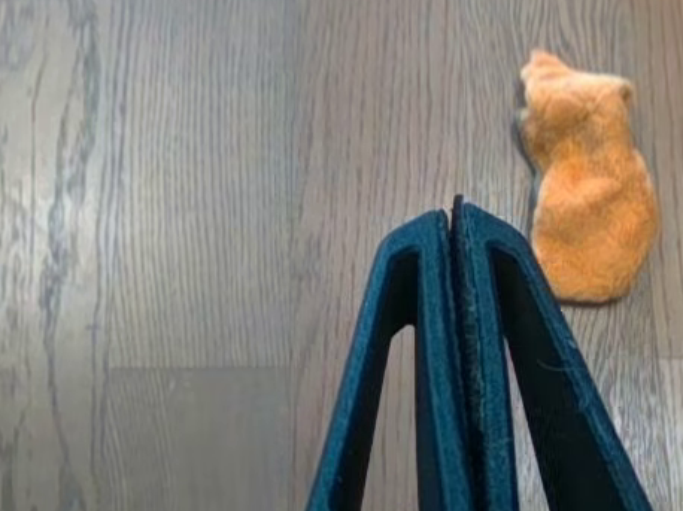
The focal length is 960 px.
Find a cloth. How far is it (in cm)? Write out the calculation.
Position in the image: (598, 213)
Edge pixels: (579, 72), (601, 301)
Span in pixels = sqrt((601 - 579)^2 + (301 - 72)^2) = 230 px
Actual span: about 16.0 cm
Distance = focal length * actual span / span in pixels = 960 * 16.0 / 230 = 66.8 cm
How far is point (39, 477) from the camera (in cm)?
64.9
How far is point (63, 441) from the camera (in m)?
0.655
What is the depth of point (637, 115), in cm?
71.8
